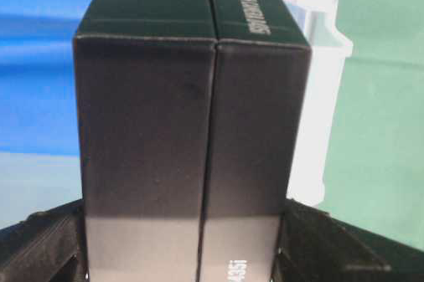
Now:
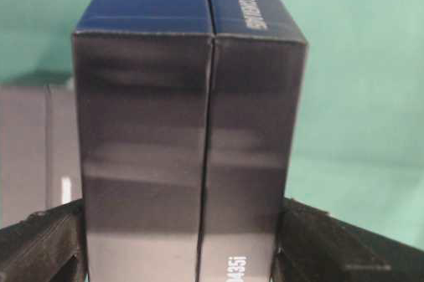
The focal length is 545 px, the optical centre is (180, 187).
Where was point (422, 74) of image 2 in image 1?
hidden
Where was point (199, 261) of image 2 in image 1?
moved
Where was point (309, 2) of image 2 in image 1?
hidden
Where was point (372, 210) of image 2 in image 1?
out of view
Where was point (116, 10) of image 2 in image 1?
moved
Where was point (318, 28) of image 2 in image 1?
hidden
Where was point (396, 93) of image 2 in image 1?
hidden
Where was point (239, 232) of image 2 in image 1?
moved
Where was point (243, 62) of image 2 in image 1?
moved
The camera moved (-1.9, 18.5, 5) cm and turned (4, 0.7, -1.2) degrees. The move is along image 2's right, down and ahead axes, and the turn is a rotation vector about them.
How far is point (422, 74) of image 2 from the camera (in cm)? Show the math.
Same point in image 1: hidden, so can't triangulate
Depth ≈ 43.0 cm
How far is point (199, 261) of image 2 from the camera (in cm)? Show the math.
Same point in image 1: it moved, so can't triangulate
Depth ≈ 13.8 cm
